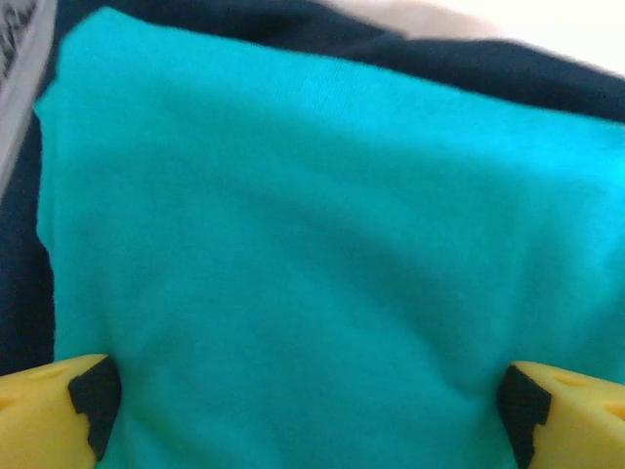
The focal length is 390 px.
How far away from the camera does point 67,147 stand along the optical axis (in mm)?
105

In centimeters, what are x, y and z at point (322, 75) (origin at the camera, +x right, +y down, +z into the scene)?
(0.4, -4.3, 10.1)

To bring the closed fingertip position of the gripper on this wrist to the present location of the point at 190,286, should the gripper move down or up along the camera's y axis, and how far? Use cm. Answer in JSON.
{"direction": "up", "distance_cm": 2.1}

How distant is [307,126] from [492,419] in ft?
0.291

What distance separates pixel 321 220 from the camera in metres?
0.101

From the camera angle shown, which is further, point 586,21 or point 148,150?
point 586,21

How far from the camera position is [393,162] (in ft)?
0.323

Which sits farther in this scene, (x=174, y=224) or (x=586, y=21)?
(x=586, y=21)

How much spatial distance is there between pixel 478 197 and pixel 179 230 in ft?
0.257

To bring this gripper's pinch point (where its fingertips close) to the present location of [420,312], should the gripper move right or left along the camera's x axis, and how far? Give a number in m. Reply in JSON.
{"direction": "right", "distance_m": 0.029}

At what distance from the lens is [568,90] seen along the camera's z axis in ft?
0.377

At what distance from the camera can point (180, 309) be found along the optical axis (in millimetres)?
100

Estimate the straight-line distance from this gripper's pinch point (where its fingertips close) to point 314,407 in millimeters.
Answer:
10

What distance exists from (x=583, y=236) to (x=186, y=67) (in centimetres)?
11.1

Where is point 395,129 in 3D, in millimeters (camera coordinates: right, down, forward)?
(23, -28, 99)

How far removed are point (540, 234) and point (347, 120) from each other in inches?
2.22

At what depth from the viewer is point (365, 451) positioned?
0.095m

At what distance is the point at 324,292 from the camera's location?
10.1cm

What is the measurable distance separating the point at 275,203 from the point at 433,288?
0.151ft

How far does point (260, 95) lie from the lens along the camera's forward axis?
3.99 inches

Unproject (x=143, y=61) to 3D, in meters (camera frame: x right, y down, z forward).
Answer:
(-0.045, -0.049, 0.106)

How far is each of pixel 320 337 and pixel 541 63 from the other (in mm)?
107

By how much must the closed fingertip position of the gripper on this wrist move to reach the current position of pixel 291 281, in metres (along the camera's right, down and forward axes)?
(-0.005, -0.023, 0.008)

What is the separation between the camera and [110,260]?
10.2 cm
